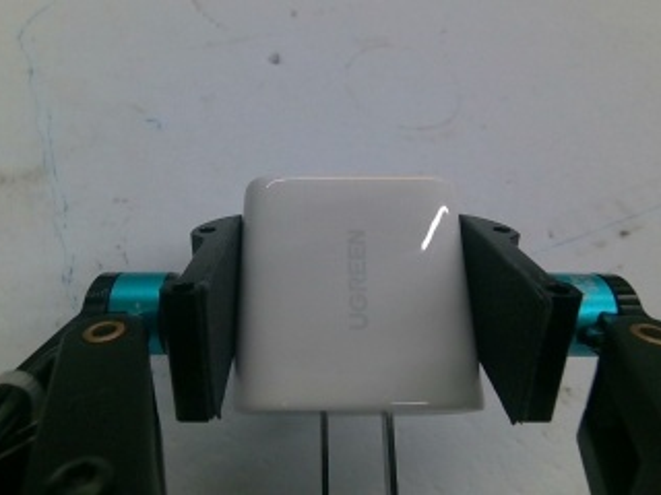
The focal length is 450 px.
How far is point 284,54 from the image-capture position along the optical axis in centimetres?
18.7

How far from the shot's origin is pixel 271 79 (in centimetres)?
17.9

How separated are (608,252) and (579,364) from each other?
0.054 meters

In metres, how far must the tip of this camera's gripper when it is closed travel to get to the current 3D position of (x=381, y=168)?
0.065

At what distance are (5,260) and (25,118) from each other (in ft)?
0.184

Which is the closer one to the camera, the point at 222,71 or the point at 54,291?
the point at 54,291

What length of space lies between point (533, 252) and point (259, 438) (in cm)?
10.9

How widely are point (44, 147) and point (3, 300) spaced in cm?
5.5

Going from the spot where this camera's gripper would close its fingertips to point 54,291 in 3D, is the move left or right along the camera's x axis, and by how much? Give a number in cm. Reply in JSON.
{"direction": "left", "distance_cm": 8.3}

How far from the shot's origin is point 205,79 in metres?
0.173

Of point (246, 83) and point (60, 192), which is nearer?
point (60, 192)

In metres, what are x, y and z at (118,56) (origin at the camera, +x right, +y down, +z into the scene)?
(-0.083, -0.075, 0.171)

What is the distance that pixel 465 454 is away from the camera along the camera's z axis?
4.79 inches

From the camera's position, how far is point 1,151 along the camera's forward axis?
0.468 ft

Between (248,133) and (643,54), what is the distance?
0.204 metres

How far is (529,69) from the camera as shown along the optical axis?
20.8cm

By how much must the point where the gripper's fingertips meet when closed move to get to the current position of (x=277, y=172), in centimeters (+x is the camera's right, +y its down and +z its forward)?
(-2.3, -3.4, 4.3)

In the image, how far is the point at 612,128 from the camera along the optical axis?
0.197 m

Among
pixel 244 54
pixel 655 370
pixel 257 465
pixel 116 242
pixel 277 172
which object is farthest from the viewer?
pixel 244 54

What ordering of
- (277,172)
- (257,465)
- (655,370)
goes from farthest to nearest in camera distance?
(277,172) → (257,465) → (655,370)

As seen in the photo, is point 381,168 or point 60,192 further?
point 381,168

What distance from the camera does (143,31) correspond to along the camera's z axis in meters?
0.180

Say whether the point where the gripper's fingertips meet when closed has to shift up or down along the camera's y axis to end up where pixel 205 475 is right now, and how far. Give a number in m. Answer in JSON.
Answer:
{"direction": "down", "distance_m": 0.049}

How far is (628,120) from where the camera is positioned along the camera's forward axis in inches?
7.92

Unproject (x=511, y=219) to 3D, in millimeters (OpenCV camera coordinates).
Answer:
(64, -10, 163)

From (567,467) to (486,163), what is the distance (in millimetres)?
105

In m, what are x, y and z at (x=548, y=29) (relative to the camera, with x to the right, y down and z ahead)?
(0.108, -0.108, 0.226)
